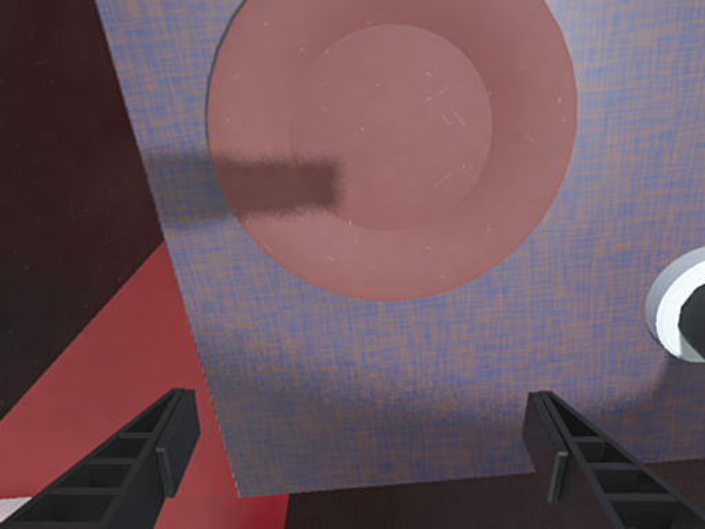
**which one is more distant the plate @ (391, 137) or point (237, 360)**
point (237, 360)

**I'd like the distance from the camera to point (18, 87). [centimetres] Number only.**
76.4

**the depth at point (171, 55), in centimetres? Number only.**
33.1

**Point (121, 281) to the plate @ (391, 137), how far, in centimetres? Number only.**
81.0

